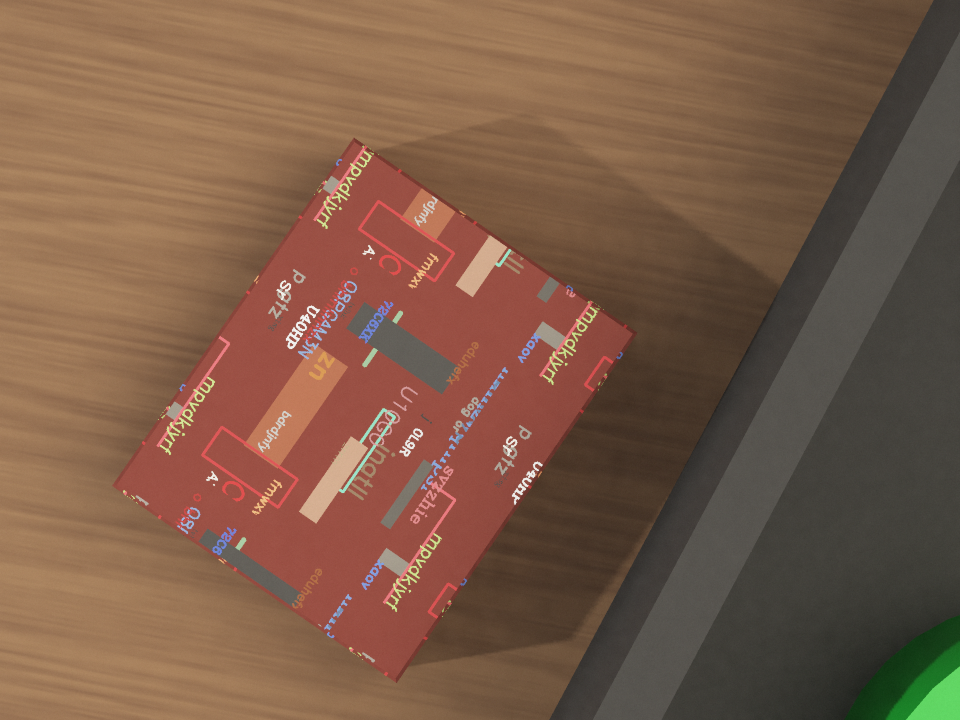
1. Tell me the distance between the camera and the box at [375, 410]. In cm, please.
Measured from the camera, the box at [375, 410] is 44.6 cm away.
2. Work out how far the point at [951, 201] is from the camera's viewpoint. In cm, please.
Relative to the camera, the point at [951, 201] sits at a depth of 47.3 cm.
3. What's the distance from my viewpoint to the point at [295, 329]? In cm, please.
The distance from the camera to the point at [295, 329] is 44.6 cm.
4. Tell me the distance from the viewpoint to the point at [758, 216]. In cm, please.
The depth of the point at [758, 216] is 47.6 cm.
